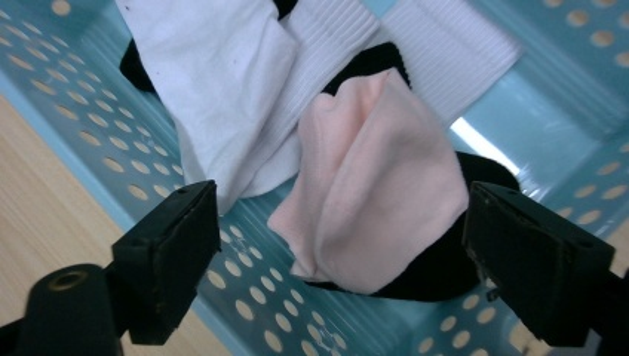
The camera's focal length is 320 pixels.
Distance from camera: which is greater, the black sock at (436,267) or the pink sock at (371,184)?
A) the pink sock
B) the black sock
B
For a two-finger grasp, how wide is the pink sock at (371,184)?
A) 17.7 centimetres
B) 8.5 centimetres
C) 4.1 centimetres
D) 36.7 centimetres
B
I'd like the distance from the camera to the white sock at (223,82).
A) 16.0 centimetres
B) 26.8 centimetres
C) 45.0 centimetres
A
